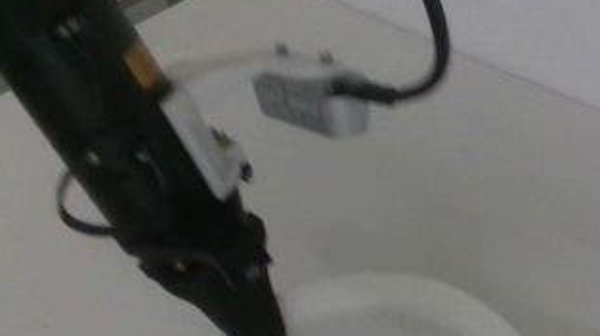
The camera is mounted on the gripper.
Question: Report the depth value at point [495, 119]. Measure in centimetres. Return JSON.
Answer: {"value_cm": 68.7}

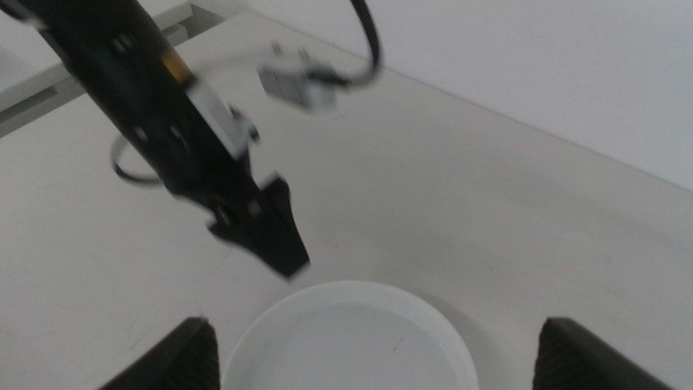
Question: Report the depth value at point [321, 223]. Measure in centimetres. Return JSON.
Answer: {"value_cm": 59.1}

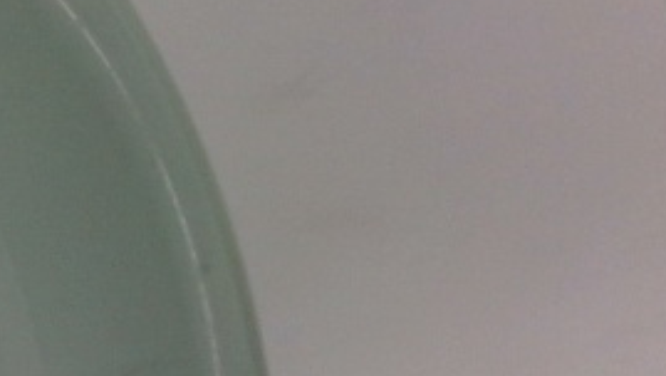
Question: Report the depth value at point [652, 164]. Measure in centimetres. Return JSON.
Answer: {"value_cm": 24.3}

